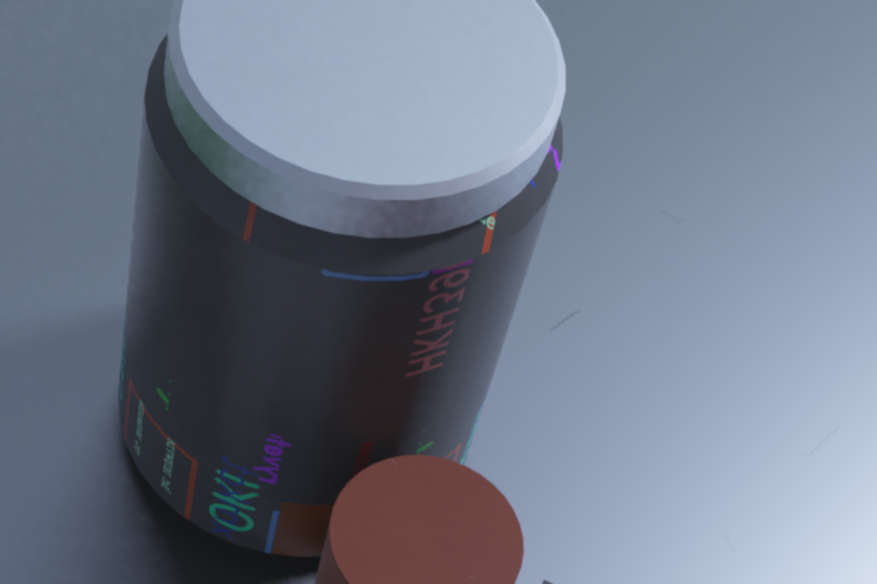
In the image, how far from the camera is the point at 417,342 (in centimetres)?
41.2

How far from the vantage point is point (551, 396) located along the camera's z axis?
520 millimetres

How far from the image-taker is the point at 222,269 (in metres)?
0.401

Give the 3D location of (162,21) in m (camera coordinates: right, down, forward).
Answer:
(-0.079, -0.077, 0.580)

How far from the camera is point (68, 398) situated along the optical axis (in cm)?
49.4

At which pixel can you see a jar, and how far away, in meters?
[327, 245], 0.389 meters

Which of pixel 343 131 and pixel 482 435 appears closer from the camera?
pixel 343 131

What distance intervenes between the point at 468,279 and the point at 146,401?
3.65 inches

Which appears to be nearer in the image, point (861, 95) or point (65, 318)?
point (65, 318)

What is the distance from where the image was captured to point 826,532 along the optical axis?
50.8 centimetres

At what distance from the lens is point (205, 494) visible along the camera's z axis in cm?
45.9

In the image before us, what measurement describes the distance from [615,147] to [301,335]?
0.197m

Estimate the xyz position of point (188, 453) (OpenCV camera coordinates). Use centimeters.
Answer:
(-5.6, 3.6, 45.2)

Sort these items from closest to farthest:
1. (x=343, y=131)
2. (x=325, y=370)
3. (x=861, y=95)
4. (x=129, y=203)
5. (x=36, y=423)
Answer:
(x=343, y=131), (x=325, y=370), (x=36, y=423), (x=129, y=203), (x=861, y=95)

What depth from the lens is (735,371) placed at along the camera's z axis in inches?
21.07

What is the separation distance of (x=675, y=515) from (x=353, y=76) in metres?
0.164

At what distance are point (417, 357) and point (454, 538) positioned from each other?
42 mm

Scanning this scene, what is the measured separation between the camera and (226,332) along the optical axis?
0.414 m
